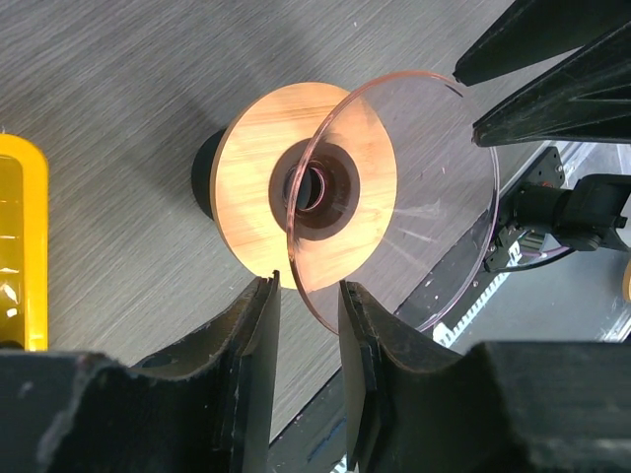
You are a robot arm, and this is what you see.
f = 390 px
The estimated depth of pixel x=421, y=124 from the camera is 7.0 in.
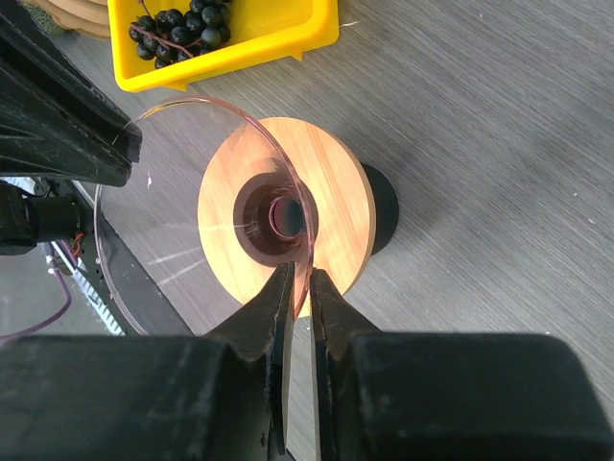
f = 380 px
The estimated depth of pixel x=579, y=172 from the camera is 10.6 in.
